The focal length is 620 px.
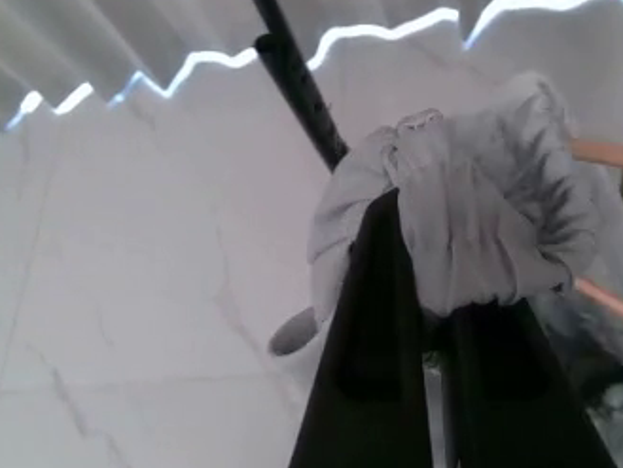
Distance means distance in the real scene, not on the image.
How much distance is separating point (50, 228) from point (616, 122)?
1369mm

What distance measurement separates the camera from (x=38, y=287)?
153.7 centimetres

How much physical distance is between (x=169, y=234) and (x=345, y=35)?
0.667 m

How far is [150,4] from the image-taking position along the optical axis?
149.4 cm

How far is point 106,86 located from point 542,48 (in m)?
1.129

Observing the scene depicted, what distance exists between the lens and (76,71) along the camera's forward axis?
1638mm

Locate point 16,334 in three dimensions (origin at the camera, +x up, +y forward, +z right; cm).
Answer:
(-23.5, 149.7, -68.7)

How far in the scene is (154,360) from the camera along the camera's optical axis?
4.432 feet

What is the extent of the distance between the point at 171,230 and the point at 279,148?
320 millimetres

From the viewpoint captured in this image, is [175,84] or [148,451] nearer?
[148,451]

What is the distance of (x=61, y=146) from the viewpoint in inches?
67.46

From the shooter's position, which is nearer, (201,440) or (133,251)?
(201,440)

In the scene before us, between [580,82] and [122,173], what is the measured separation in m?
1.131

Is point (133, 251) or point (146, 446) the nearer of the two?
point (146, 446)

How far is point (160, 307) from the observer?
1.407m

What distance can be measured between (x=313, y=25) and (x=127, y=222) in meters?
0.669

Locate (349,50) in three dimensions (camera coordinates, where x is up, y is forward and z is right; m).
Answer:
(0.467, 1.554, 0.099)

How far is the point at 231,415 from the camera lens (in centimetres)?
124.4

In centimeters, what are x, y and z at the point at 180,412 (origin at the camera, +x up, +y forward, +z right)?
(-36.3, 128.1, -26.3)

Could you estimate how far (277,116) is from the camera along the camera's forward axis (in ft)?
5.016

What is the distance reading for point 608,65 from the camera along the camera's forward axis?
4.283ft
